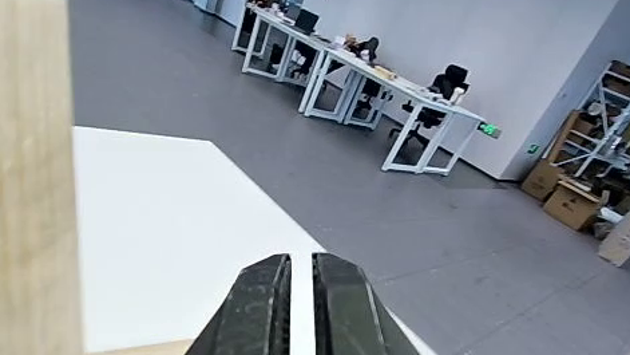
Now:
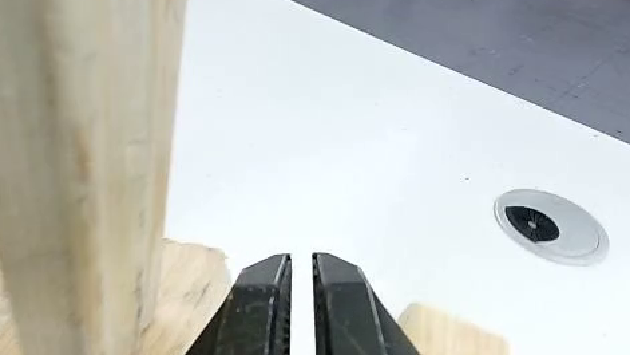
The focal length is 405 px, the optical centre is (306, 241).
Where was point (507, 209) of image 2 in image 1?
out of view
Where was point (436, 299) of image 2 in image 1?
out of view
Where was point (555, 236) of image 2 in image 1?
out of view
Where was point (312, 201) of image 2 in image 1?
out of view
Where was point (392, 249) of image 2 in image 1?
out of view
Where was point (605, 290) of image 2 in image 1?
out of view
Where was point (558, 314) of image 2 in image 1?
out of view
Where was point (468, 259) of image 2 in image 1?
out of view
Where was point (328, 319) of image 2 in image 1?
on the gripper
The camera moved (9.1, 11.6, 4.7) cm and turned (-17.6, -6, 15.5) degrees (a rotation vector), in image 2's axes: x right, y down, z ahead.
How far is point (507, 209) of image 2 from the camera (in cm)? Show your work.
In image 1: out of view, so can't triangulate
Estimated depth ≈ 24.0 cm
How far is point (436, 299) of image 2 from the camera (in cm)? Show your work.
In image 1: out of view, so can't triangulate
Estimated depth ≈ 18.9 cm
